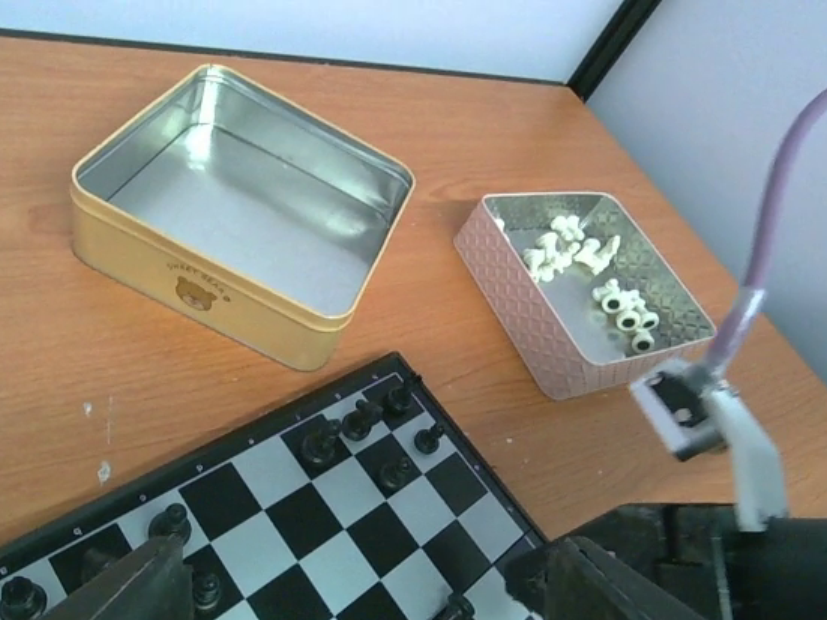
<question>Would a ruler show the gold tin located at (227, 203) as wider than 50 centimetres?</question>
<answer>no</answer>
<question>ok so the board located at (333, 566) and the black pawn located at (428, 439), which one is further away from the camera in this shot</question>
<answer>The black pawn sits farther back.</answer>
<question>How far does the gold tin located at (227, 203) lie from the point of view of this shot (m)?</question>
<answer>About 0.439 metres.</answer>
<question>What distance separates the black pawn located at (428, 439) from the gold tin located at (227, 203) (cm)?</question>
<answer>About 23.2 centimetres.</answer>
